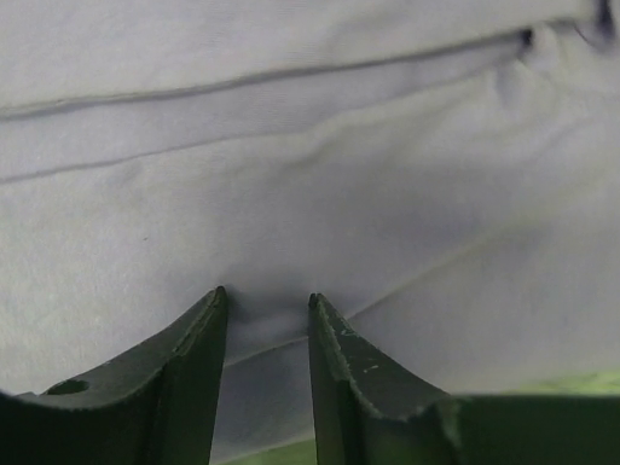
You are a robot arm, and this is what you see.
Q1. distance from camera to point (45,251)?
[A] 3.8 inches
[B] 5.4 inches
A1. B

Q2. How far does point (335,277) lie from the point of view of this shot?
[A] 6.1 inches
[B] 3.1 inches
A2. A

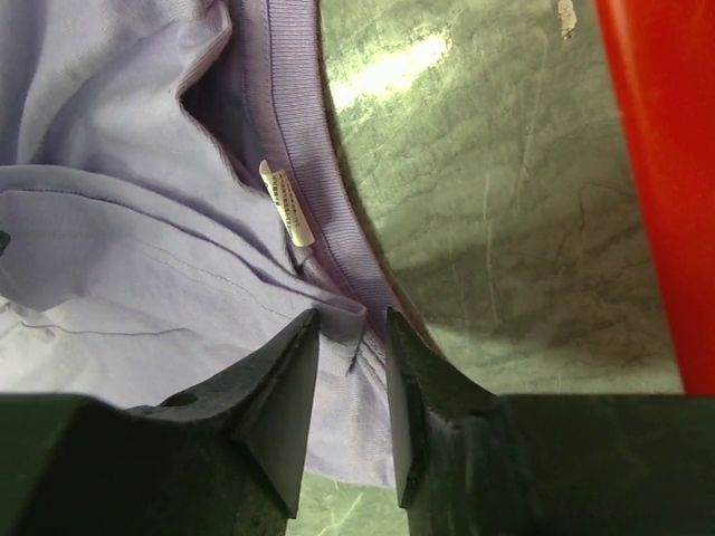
Q3. distance from camera to point (652,379)?
[A] 2.0 inches
[B] 5.0 inches
[C] 3.2 inches
A3. B

Q4. How far does point (504,78) lie from the point of view of this shot?
[A] 2.4 inches
[B] 4.3 inches
A4. B

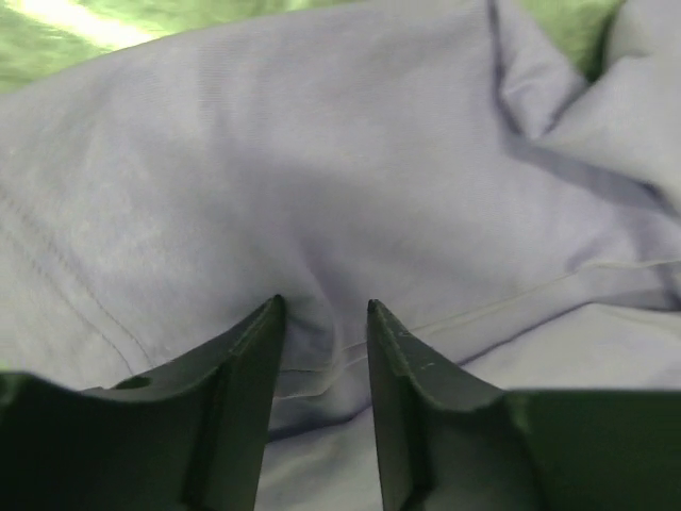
Q5. distance from camera to point (100,281)?
[A] 2.7 inches
[B] 5.1 inches
A5. B

Q6. How far does point (28,421) lie from the point of view of this shot?
[A] 0.7 inches
[B] 0.4 inches
[C] 2.6 inches
[D] 1.4 inches
A6. D

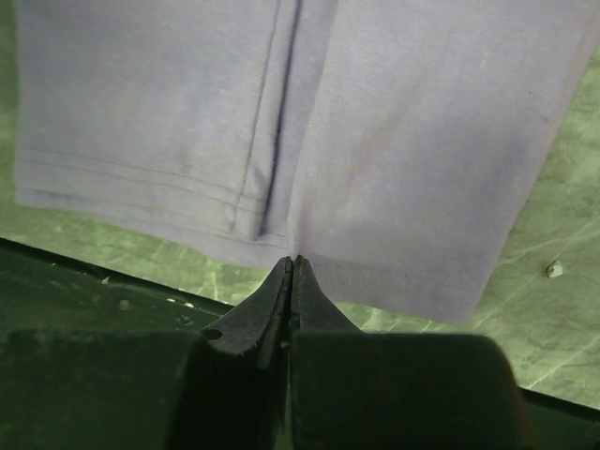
Q7. distance from camera to point (188,54)?
[A] 6.5 inches
[B] 4.4 inches
A7. A

Q8. How far does point (476,283) lie from the point of view of this shot?
[A] 2.5 inches
[B] 4.3 inches
[C] 7.4 inches
[D] 1.5 inches
A8. C

